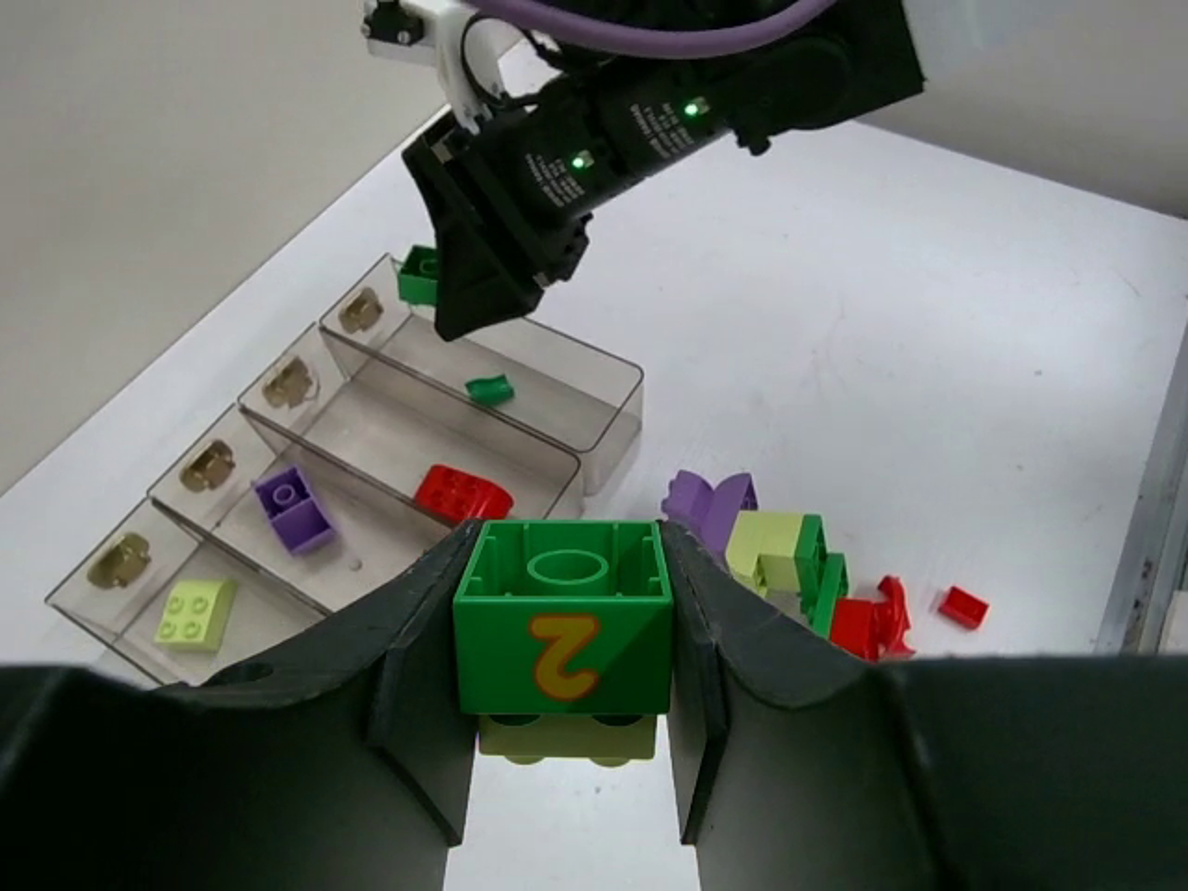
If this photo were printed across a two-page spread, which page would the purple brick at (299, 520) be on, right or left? left
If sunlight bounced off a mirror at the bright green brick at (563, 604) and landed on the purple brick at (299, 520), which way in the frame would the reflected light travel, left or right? left
